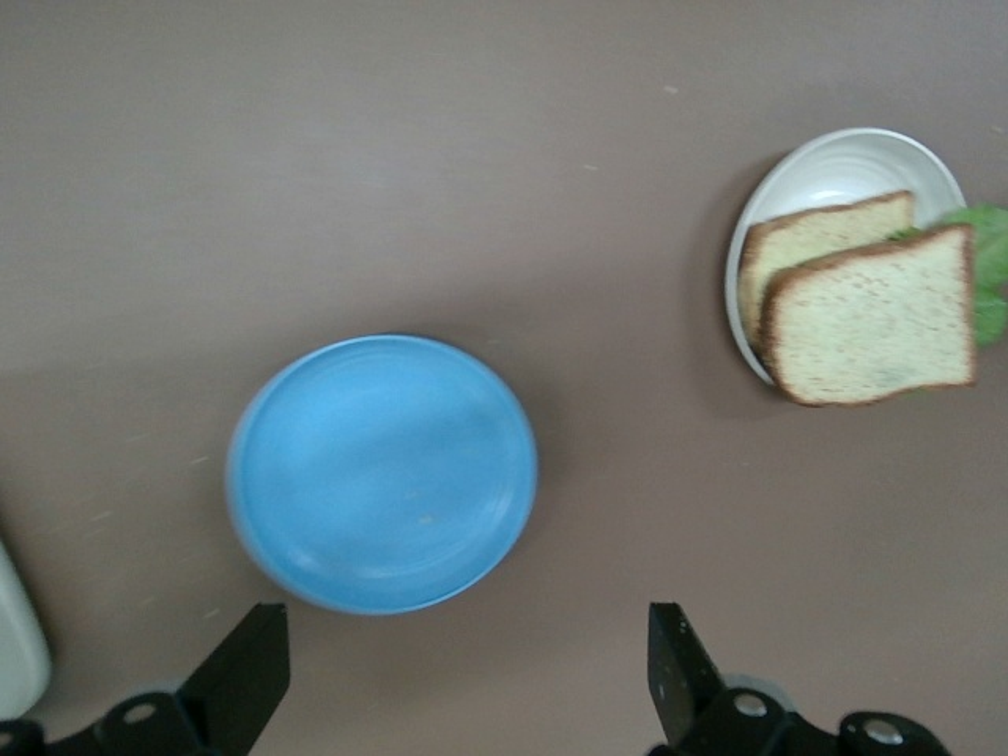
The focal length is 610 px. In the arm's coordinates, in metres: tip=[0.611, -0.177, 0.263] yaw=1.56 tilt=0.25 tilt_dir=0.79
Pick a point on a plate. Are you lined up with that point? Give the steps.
Plate: at (383, 455)
Where the gripper would land: (423, 380)
Error right in the picture ≈ -0.029 m
Error up in the picture ≈ -0.052 m
Picture right, in the arm's axes = (cos(yaw), sin(yaw)) = (cos(1.56), sin(1.56)) = (0.011, 1.000)
Picture up, in the arm's axes = (-sin(yaw), cos(yaw)) = (-1.000, 0.011)
Move = error right * picture right + error up * picture up = -0.029 * (0.011, 1.000) + (-0.052) * (-1.000, 0.011) = (0.052, -0.030) m
New position = tip + move = (0.611, -0.177) + (0.052, -0.030) = (0.663, -0.207) m
Length of the move = sqrt(0.052^2 + (-0.030)^2) = 0.060 m
Lined up (within 0.02 m)? 0.060 >= 0.02, so no
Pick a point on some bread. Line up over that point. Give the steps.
Bread: at (867, 323)
Where the gripper would land: (423, 380)
Error right in the picture ≈ 0.305 m
Error up in the picture ≈ 0.031 m
Picture right, in the arm's axes = (cos(yaw), sin(yaw)) = (cos(1.56), sin(1.56)) = (0.011, 1.000)
Picture up, in the arm's axes = (-sin(yaw), cos(yaw)) = (-1.000, 0.011)
Move = error right * picture right + error up * picture up = 0.305 * (0.011, 1.000) + 0.031 * (-1.000, 0.011) = (-0.028, 0.305) m
New position = tip + move = (0.611, -0.177) + (-0.028, 0.305) = (0.583, 0.128) m
Length of the move = sqrt((-0.028)^2 + 0.305^2) = 0.306 m
Lined up to begin with (within 0.02 m)? 0.306 >= 0.02, so no
